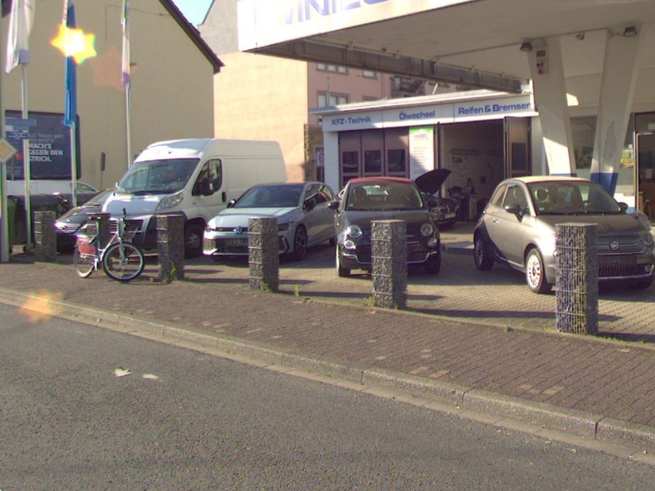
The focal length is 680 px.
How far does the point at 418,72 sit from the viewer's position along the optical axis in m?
14.5

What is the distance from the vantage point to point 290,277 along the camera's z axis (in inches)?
434

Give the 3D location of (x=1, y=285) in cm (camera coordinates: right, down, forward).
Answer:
(-529, 60, 1177)

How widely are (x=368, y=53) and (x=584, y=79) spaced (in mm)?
7066

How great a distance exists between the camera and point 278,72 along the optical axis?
42.5 m

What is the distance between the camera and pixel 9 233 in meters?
17.3

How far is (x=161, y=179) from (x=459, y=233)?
837cm

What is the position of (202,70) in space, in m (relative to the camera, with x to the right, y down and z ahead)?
(-6.48, -8.99, 35.73)

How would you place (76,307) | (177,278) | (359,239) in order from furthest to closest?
(177,278), (359,239), (76,307)

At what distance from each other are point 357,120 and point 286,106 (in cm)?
1912

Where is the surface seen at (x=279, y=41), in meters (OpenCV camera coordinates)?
(-0.73, -3.07, 10.41)

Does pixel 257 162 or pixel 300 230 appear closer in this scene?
pixel 300 230

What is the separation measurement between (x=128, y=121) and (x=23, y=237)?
637 inches

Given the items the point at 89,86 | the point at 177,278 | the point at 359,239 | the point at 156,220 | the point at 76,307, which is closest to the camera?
the point at 76,307

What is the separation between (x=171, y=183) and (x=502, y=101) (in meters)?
9.98

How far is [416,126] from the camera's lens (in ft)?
72.0

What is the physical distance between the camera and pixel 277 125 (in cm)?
4280

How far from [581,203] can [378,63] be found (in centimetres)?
572

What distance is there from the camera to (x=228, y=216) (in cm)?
1276

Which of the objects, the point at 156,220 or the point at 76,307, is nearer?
the point at 76,307

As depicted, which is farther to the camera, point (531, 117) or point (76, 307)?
point (531, 117)

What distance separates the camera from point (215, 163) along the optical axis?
1441cm

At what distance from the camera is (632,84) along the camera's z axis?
10.8 meters
